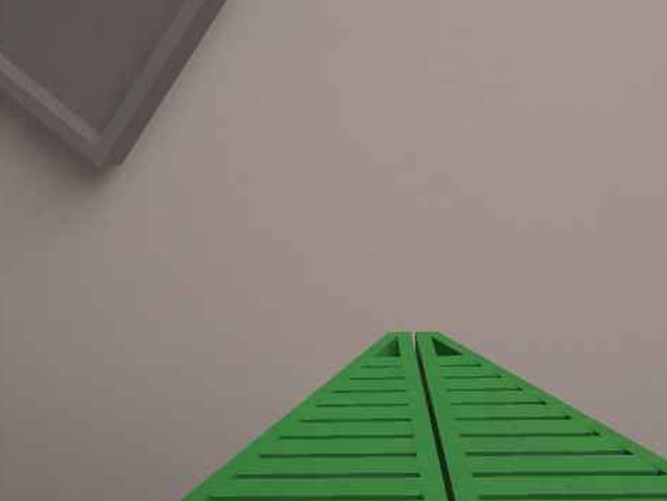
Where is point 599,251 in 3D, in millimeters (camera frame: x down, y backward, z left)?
(0, -182, -83)

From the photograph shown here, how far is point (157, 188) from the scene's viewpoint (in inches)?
8.04

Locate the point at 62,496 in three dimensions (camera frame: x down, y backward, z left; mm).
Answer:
(100, -242, 111)

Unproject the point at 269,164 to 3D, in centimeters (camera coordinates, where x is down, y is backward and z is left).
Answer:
(-2.9, -19.5, 2.1)

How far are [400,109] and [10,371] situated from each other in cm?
18.1

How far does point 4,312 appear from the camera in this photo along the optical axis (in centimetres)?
22.7

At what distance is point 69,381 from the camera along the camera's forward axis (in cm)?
22.9

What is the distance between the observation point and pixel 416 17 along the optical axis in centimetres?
17.7

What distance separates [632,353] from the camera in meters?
0.187

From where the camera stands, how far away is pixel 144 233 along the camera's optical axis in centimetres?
20.9

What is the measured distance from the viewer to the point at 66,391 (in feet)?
0.754

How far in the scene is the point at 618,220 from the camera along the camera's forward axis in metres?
0.179

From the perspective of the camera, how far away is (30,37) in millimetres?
197
